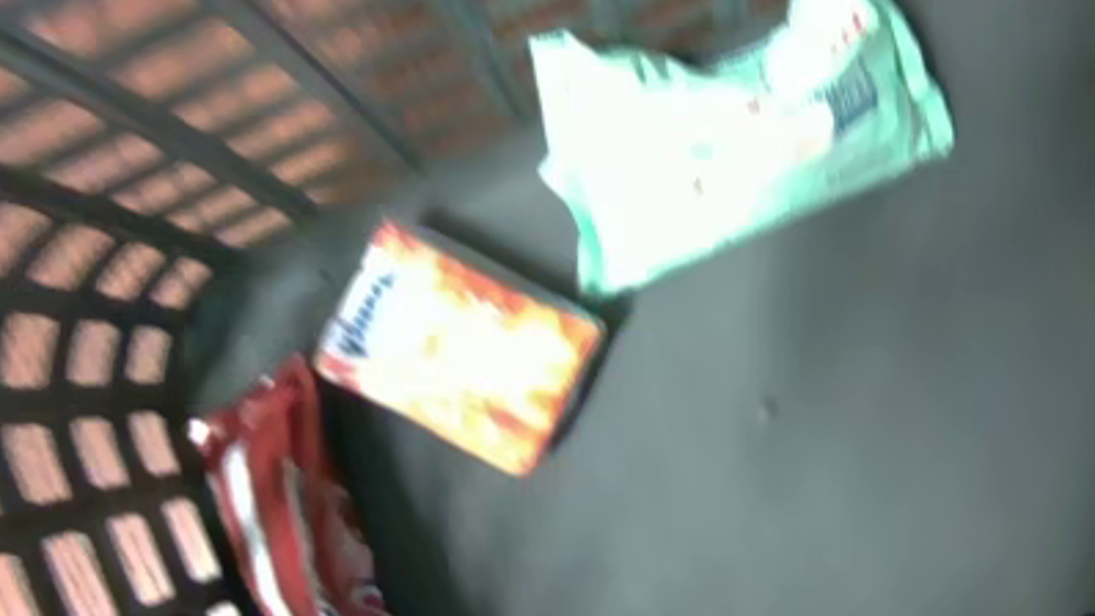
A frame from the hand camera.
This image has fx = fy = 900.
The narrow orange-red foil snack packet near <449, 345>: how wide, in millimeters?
Approximately 52 mm
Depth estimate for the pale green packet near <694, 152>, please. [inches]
Approximately 10.1 in
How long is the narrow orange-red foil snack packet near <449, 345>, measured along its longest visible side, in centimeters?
Approximately 7.5 cm
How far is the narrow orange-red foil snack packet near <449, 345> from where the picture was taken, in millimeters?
Approximately 270 mm
